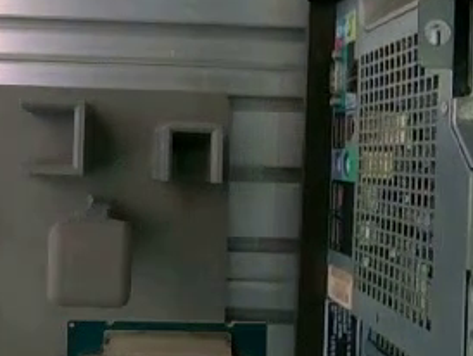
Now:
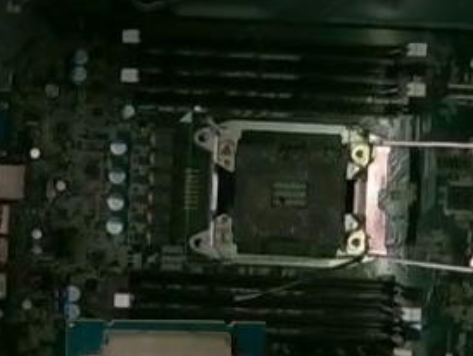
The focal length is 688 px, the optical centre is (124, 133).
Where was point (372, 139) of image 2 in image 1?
out of view
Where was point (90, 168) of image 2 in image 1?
hidden
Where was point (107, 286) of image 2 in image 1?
hidden
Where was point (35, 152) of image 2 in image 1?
hidden
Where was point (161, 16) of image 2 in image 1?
out of view
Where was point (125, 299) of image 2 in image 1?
out of view
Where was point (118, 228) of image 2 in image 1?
out of view
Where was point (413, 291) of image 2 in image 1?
out of view
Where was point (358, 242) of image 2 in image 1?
out of view
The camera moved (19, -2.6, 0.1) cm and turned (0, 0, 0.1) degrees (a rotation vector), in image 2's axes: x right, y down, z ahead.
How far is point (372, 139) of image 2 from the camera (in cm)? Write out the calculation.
Same point in image 1: out of view, so can't triangulate
Estimated depth ≈ 36.2 cm
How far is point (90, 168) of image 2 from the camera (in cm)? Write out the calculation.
Same point in image 1: hidden, so can't triangulate
Estimated depth ≈ 36.3 cm
